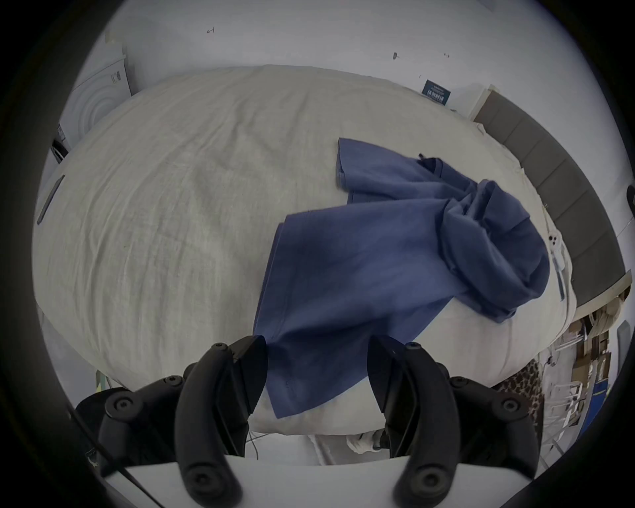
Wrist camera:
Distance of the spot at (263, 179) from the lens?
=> 0.181 meters
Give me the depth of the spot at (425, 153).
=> 0.270 meters
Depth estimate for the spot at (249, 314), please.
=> 0.125 meters
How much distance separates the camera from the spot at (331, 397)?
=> 0.115 meters
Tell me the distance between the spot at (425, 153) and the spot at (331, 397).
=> 0.377 meters
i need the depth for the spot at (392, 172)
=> 0.198 meters
